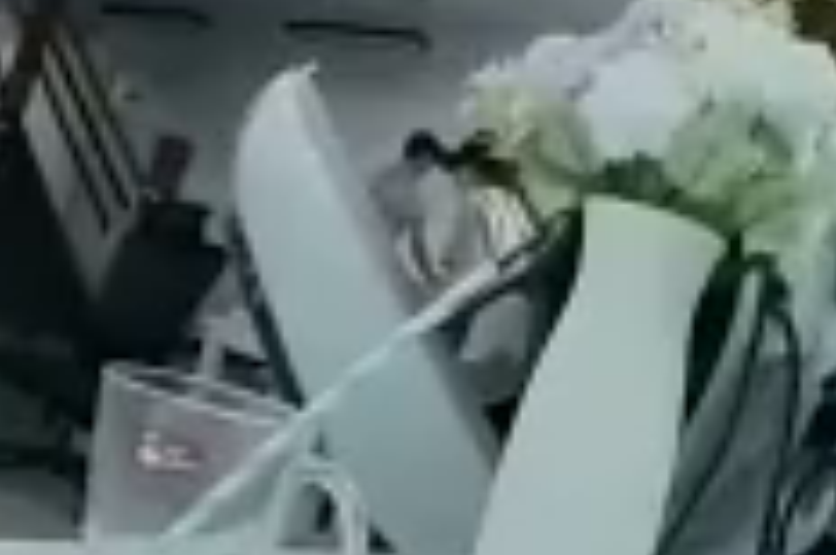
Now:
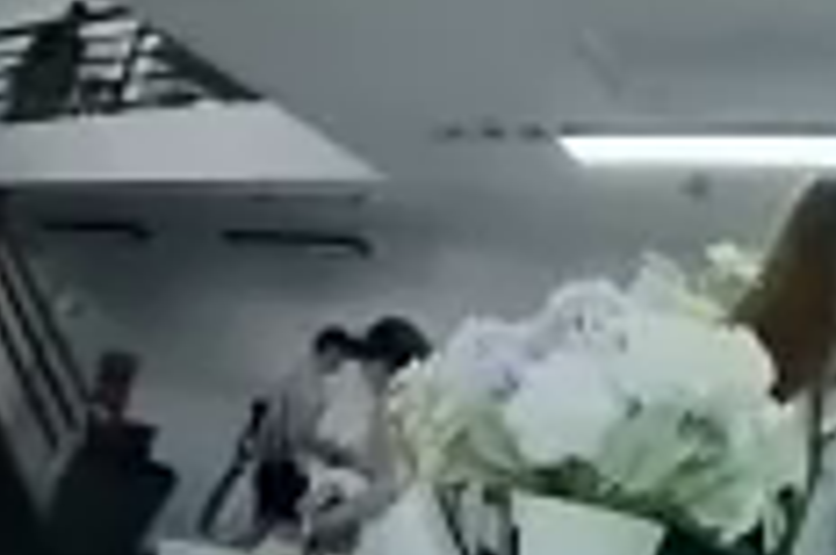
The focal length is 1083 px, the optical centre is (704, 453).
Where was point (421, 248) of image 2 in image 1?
[481, 45]
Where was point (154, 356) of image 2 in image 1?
[209, 142]
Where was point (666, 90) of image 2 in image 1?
out of view
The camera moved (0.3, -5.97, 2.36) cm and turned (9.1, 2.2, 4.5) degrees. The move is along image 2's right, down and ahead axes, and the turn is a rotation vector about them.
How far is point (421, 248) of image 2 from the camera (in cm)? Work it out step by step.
In image 1: (481, 45)
Lens distortion: too large to triangulate
Depth ≈ 496.2 cm
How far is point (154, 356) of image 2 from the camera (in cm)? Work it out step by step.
In image 1: (209, 142)
Lens distortion: too large to triangulate
Depth ≈ 495.0 cm
